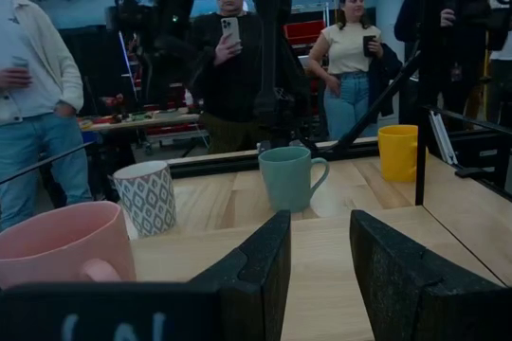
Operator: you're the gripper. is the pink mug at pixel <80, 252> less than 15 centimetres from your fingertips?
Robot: No
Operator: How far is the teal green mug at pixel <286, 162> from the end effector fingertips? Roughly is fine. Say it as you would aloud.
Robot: Thirty-nine centimetres
